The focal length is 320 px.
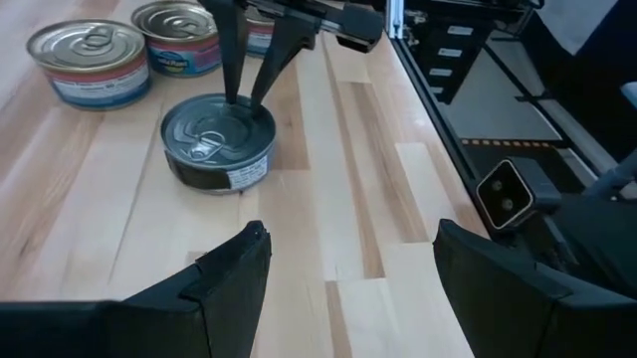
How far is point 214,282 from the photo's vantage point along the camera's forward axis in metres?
0.07

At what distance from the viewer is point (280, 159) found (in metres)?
0.28

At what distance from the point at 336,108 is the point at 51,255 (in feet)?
0.87

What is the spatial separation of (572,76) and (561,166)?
762 millimetres

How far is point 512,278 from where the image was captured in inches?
2.67

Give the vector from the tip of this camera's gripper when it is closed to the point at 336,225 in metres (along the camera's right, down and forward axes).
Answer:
(0.002, 0.014, 0.138)

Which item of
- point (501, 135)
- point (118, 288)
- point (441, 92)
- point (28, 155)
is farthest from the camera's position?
point (501, 135)

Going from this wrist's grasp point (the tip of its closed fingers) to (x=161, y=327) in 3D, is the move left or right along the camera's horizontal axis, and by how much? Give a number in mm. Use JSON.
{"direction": "left", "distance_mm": 34}

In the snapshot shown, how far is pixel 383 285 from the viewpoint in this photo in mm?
222

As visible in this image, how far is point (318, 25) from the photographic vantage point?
0.24 metres

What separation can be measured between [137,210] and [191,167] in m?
0.05

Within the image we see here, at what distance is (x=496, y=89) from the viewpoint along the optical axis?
218.8 centimetres

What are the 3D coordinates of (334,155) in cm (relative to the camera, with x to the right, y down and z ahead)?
(1.2, -2.4, 29.5)

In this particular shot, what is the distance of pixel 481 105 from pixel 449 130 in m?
1.94

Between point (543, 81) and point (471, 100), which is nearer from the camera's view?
point (471, 100)

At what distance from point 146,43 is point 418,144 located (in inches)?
11.13

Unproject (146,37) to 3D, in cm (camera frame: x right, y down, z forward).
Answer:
(-16.6, -13.8, 30.3)

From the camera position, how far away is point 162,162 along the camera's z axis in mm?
260

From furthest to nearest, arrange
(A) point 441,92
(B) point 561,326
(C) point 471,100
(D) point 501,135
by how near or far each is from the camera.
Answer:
(C) point 471,100 > (D) point 501,135 > (A) point 441,92 > (B) point 561,326

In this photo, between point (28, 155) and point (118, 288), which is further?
point (28, 155)

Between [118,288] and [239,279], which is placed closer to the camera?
[239,279]

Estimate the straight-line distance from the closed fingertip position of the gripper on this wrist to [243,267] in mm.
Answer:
42

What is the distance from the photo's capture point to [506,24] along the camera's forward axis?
2.034 feet

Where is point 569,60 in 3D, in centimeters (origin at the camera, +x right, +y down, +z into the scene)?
(165.3, -81.3, 212.1)

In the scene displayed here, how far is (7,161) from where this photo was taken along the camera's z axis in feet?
0.78

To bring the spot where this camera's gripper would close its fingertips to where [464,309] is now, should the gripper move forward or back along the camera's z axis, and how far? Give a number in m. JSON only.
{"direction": "back", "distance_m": 0.023}

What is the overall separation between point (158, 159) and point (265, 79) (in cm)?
10.9
